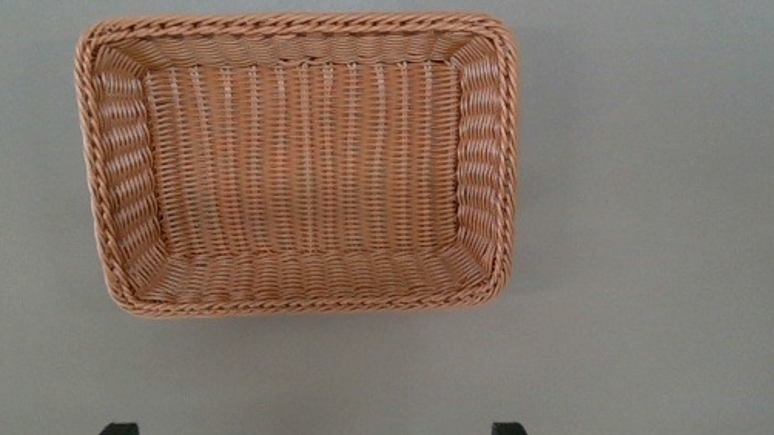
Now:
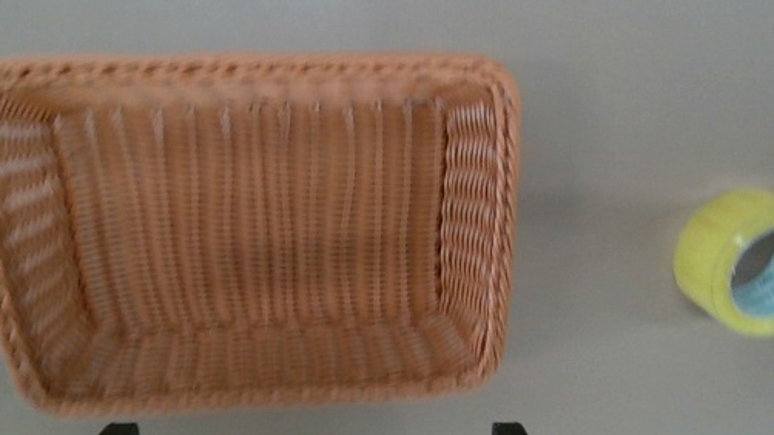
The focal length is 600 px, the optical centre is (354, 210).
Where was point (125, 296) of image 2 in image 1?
[195, 226]
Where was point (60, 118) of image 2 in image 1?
[150, 74]
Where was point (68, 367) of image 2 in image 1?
[150, 277]
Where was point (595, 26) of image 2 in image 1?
out of view
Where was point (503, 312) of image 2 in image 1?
[510, 233]
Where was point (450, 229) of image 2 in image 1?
[465, 169]
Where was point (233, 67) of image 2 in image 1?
[289, 23]
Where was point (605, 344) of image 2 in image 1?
[605, 280]
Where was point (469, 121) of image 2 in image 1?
[478, 73]
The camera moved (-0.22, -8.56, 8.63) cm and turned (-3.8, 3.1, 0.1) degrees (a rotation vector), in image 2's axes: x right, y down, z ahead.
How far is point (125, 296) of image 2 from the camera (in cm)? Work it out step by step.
In image 1: (195, 226)
Lens distortion: small
Corrected for the turn = (195, 226) rotated by (3.8, -3.1, -0.1) degrees = (160, 186)
Disparity in y = 186 - 296 = -110 px
Pixels from centre = 186 - 210 = -24 px
Depth = (focal length · move down - pixels from centre · move ahead) / disparity = (600 · (-8.56) - (-24) · 8.63) / (-110) = (-5136 - (-207.12)) / (-110) = -4928.88 / (-110) = 44.8 cm
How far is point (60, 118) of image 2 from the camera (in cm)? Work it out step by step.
In image 1: (150, 74)
Lens distortion: small
Corrected for the turn = (150, 74) rotated by (3.8, -3.1, -0.1) degrees = (109, 29)
Disparity in y = 29 - 118 = -89 px
Pixels from centre = 29 - 210 = -181 px
Depth = (focal length · move down - pixels from centre · move ahead) / disparity = (600 · (-8.56) - (-181) · 8.63) / (-89) = (-5136 - (-1562.03)) / (-89) = -3573.97 / (-89) = 40.2 cm
